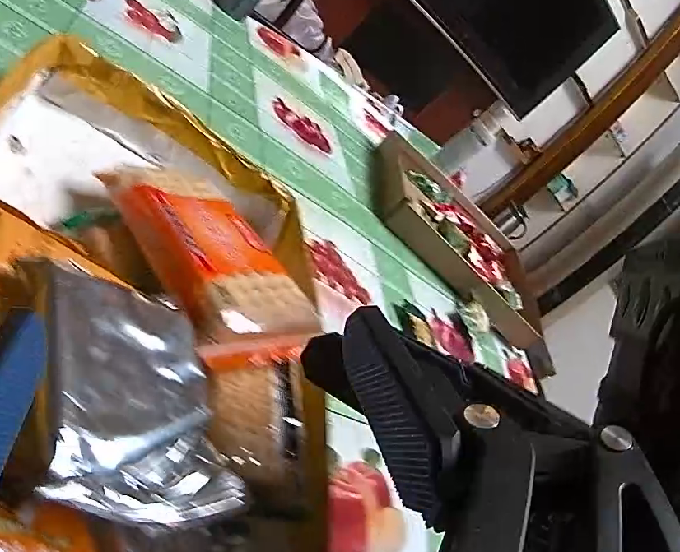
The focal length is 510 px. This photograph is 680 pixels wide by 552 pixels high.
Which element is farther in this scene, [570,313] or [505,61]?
[570,313]

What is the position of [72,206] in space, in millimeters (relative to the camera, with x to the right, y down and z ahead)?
(-129, -32, 220)

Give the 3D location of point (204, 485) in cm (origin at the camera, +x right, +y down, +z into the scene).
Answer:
(-3.7, 6.7, 14.5)

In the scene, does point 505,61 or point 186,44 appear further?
point 505,61

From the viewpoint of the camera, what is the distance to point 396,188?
0.554m

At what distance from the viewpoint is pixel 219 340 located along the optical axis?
0.590 ft

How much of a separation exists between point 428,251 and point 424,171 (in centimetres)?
19.7

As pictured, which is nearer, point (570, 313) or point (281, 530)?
point (281, 530)

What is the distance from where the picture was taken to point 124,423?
12.7 cm

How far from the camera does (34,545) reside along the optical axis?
0.366ft

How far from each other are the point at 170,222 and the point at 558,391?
10.243ft

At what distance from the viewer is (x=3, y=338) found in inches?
3.47

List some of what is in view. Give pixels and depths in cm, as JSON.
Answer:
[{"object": "yellow-rimmed tray", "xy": [22, 76], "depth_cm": 18.0}]

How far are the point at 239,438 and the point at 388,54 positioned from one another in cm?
190.7

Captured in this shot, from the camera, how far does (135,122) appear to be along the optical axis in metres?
0.264

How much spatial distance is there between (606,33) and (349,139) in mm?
1922

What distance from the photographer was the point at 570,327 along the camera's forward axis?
9.720 feet

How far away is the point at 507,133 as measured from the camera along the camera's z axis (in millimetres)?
2355
